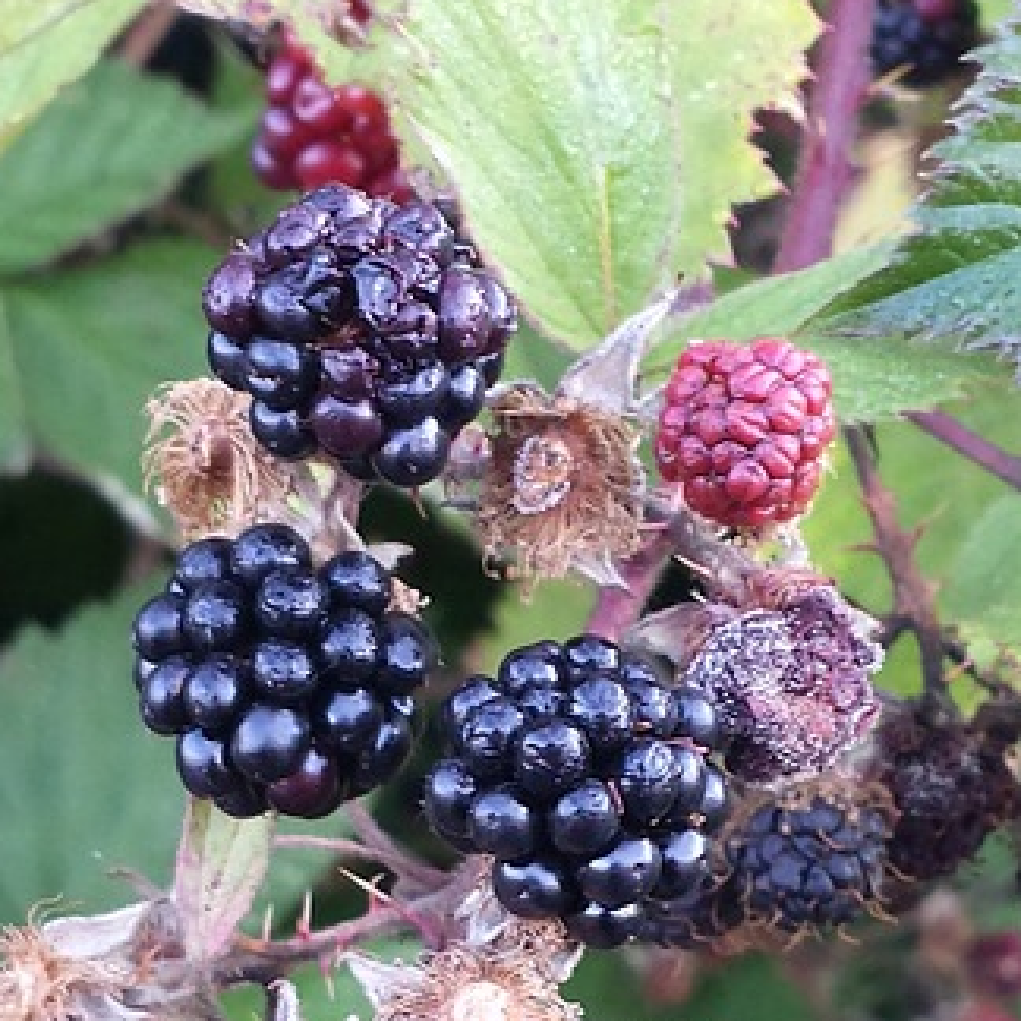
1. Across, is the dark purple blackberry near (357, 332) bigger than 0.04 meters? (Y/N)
N.
